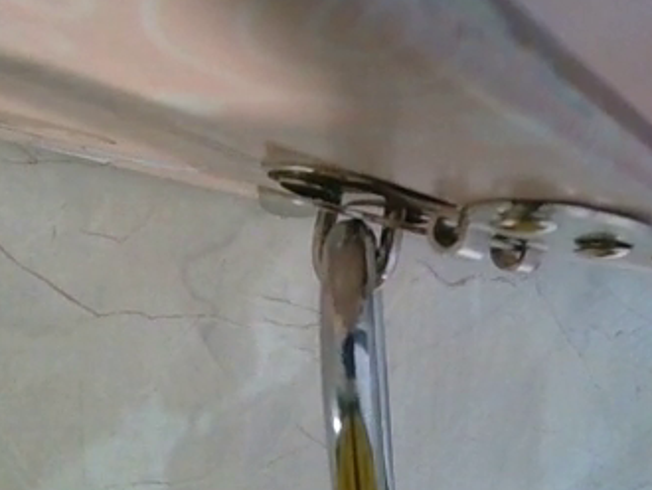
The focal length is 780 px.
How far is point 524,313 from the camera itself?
242 millimetres

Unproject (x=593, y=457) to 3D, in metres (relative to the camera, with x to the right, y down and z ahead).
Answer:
(0.112, 0.089, 0.313)

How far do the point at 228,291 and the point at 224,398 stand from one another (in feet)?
0.067

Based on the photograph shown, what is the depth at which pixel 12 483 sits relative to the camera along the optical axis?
11.5 cm

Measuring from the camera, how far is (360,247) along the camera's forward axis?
0.071 metres

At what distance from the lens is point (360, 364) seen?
71 mm

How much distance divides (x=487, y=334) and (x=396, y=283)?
5.3 centimetres

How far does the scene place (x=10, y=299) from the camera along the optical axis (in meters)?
0.112

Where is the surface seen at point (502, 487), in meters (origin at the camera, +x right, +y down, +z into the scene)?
(0.058, 0.079, 0.247)

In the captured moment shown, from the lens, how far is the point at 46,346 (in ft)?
0.382

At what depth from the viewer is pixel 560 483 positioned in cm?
28.6

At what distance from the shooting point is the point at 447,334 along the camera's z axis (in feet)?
0.678

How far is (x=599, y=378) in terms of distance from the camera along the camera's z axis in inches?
11.98

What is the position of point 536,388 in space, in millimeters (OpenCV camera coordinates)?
(72, 49, 257)

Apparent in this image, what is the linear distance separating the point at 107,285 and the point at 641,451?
1.052 ft

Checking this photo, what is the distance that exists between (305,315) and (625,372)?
8.63 inches

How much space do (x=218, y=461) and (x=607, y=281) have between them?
202 mm
